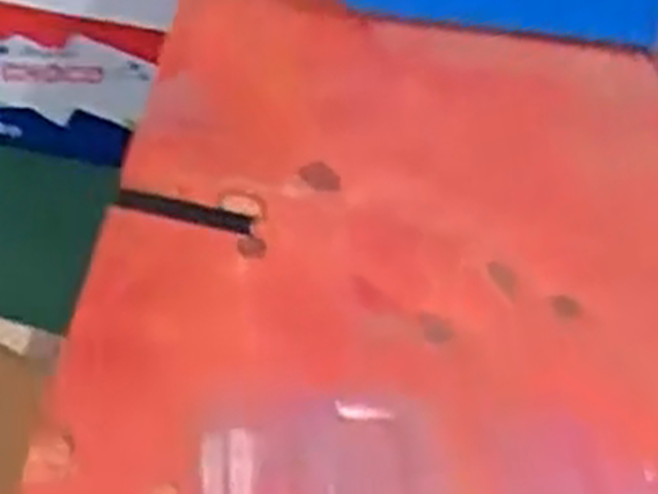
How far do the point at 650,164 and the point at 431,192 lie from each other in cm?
13.4

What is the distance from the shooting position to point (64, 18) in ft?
5.955

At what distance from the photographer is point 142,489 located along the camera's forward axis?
445 mm

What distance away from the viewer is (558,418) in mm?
517

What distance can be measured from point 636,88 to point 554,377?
29.3 centimetres

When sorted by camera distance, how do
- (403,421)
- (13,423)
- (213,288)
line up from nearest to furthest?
(403,421) < (213,288) < (13,423)

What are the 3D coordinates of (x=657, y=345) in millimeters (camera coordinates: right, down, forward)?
(144, 43, 569)

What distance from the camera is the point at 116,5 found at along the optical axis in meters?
1.778

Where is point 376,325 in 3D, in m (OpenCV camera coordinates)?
(0.020, 0.034, 0.549)

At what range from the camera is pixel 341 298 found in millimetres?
560

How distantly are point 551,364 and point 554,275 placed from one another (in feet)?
0.224

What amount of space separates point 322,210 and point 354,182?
3.3cm

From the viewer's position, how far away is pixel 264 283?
564 millimetres

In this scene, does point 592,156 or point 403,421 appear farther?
point 592,156

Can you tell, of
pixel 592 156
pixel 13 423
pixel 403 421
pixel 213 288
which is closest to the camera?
pixel 403 421

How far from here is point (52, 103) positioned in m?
1.930

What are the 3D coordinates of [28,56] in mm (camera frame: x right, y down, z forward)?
(-464, -295, 1871)

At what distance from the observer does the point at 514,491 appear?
0.477m

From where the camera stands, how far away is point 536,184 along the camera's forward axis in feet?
2.137

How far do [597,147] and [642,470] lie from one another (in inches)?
9.91

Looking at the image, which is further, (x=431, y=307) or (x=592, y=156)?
(x=592, y=156)

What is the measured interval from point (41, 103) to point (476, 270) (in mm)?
1460

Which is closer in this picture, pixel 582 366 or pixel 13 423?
pixel 582 366
